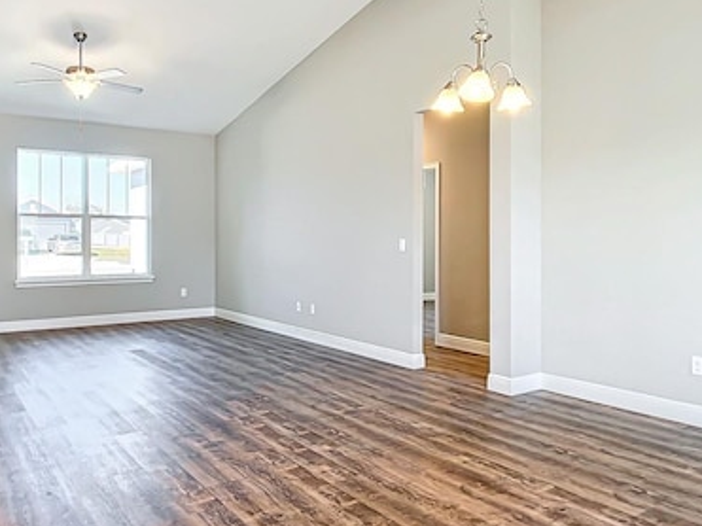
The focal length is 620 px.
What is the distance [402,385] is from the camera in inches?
211

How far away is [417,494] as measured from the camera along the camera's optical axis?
318cm

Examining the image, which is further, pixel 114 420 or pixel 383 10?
pixel 383 10

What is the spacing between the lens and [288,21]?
631 centimetres

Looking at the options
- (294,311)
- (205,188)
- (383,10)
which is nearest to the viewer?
(383,10)

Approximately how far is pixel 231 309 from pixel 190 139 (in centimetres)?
262

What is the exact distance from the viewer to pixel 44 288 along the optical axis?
7.95 metres

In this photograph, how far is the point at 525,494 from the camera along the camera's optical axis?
323cm

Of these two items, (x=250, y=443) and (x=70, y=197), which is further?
(x=70, y=197)

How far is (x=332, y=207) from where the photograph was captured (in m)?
6.83

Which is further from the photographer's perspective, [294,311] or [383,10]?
[294,311]

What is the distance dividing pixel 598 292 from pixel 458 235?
234 cm

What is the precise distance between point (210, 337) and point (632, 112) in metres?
5.10

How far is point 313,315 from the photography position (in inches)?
283

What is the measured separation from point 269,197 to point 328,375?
3.06 meters

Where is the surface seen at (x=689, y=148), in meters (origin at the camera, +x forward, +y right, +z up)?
(4.37, 2.27, 0.78)

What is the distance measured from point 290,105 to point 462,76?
8.86 ft

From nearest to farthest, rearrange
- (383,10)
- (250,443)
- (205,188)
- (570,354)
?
(250,443) < (570,354) < (383,10) < (205,188)

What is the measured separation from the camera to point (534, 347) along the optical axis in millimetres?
5272

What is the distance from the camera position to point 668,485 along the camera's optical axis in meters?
3.42

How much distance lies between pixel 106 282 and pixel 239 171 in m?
2.43

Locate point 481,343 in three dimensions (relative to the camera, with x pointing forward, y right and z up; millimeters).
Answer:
(6820, 1369, -848)

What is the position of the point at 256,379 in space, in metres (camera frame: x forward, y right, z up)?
(5.45, -0.85, -1.02)
